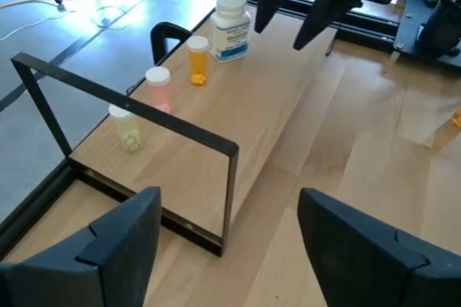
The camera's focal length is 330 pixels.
- how far do I still have to push forward to be even with the white bottle at pixel (x=231, y=17)
Answer in cm.
- 35.6cm
- how far should the hand go to the side and up or down to be in front of the white bottle at pixel (x=231, y=17)
Answer in cm.
- 3.0cm right / 7.3cm up
